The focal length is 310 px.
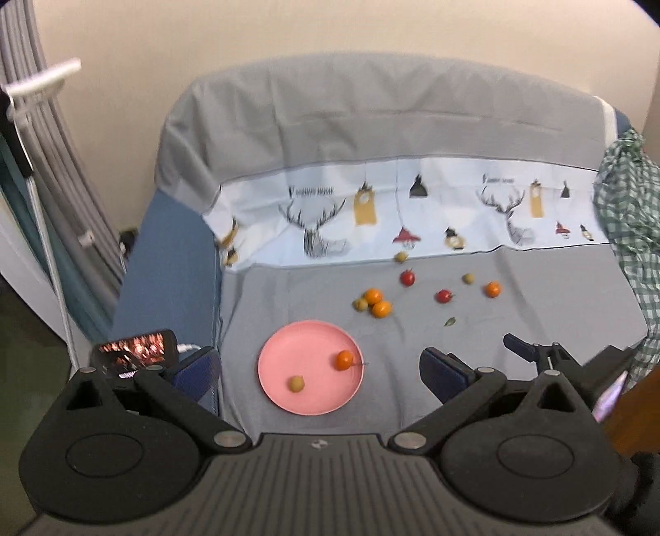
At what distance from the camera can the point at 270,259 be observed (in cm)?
77.3

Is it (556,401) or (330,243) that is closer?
(556,401)

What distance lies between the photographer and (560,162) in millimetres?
808

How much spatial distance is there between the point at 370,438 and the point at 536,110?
1.130m

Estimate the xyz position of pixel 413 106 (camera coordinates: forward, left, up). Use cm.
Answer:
(70.9, -24.4, 45.5)

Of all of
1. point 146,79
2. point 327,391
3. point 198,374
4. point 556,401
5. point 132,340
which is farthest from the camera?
point 146,79

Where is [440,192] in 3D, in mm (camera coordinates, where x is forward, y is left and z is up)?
(848, -352, 249)

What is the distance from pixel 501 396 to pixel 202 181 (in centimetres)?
76.2

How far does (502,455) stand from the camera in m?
0.049

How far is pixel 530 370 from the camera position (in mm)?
537

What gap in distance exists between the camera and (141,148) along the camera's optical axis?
811 millimetres

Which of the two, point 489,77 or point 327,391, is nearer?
point 327,391

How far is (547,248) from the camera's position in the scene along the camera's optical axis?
775 millimetres

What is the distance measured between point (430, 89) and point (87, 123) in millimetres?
1061

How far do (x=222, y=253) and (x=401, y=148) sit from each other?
0.564 meters

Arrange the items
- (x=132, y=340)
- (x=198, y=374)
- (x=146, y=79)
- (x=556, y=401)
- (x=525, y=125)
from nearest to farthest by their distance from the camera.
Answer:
(x=556, y=401), (x=198, y=374), (x=132, y=340), (x=146, y=79), (x=525, y=125)

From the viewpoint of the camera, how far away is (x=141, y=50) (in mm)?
580

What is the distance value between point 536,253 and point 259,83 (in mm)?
901

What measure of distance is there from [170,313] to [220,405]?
19.2 centimetres

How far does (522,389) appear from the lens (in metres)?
0.079

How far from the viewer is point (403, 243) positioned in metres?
0.803

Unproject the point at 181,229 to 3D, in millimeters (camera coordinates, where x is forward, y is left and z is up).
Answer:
(648, 324, 108)

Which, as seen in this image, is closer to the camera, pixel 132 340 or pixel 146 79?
pixel 132 340
